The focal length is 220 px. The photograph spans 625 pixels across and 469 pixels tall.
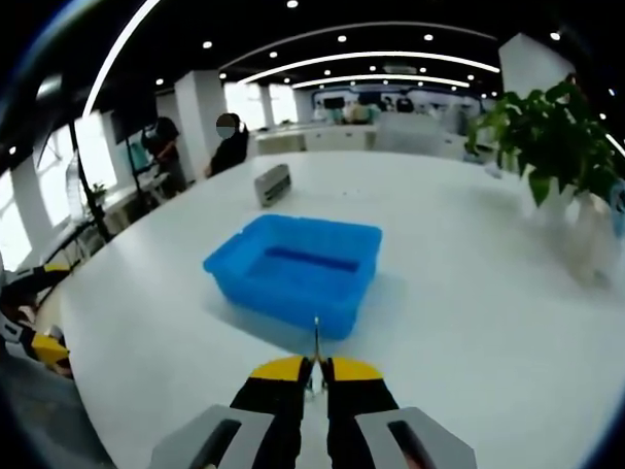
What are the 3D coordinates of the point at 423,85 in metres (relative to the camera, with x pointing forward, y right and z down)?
(3.829, 2.625, -3.651)

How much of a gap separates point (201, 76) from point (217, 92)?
1.665 ft

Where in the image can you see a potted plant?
[554,141]

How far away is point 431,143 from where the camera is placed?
1.22 metres

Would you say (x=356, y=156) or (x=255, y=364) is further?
(x=356, y=156)

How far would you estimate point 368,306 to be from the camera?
211 mm

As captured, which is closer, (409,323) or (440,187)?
(409,323)

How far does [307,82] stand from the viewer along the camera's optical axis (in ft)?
16.12

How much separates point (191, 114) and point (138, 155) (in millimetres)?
2518

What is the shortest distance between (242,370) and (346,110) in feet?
18.18

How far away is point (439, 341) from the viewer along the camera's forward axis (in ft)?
0.52

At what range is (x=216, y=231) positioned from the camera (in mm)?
407

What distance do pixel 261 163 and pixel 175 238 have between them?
0.64 m

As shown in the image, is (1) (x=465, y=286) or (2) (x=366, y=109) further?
(2) (x=366, y=109)

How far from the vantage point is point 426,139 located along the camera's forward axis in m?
1.23

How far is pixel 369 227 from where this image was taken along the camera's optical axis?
0.24m

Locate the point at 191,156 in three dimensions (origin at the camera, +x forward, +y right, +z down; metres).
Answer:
(3.581, -2.350, -1.555)

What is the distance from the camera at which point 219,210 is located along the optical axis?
50.4 centimetres
